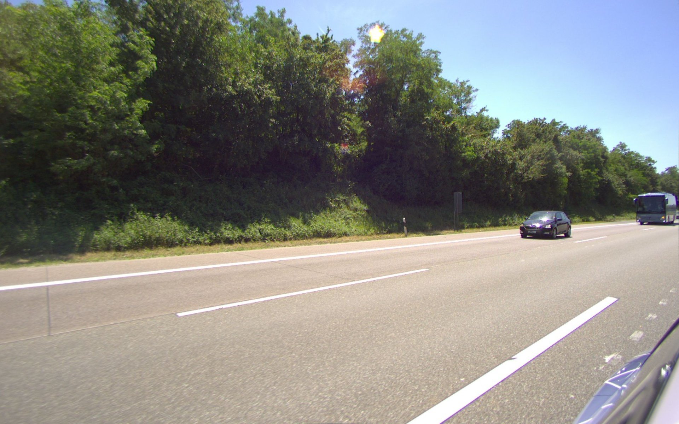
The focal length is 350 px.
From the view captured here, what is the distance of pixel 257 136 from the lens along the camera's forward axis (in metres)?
19.5

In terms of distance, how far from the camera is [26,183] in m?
13.3

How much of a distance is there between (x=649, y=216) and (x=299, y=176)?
40439 millimetres

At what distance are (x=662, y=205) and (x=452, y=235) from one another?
36.2m

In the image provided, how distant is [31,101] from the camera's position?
1125 centimetres

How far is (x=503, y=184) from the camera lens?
3622cm

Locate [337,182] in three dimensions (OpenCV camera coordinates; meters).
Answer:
(0.18, -1.76, 24.96)

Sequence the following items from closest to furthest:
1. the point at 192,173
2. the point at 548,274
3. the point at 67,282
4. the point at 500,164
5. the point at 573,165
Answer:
the point at 67,282, the point at 548,274, the point at 192,173, the point at 500,164, the point at 573,165

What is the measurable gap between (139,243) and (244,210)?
5.43 meters

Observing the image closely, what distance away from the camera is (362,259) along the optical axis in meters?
10.3

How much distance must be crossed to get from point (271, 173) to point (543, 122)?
50.4 m

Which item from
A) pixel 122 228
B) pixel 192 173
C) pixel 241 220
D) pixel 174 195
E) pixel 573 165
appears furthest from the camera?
pixel 573 165

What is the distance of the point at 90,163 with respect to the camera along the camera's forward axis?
12.7 m

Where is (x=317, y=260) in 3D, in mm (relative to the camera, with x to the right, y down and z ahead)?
(-497, 1453, 10008)

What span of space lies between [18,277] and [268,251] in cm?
639

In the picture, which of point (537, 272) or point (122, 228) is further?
point (122, 228)

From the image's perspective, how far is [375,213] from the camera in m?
23.9

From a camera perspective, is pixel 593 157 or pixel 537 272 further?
pixel 593 157

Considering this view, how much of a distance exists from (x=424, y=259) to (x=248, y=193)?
38.8 feet

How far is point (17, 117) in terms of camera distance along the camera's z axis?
575 inches

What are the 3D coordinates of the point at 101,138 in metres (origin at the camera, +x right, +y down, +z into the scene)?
(-9.31, -2.67, 13.98)

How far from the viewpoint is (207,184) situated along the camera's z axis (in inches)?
695

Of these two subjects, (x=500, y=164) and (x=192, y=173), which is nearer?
(x=192, y=173)
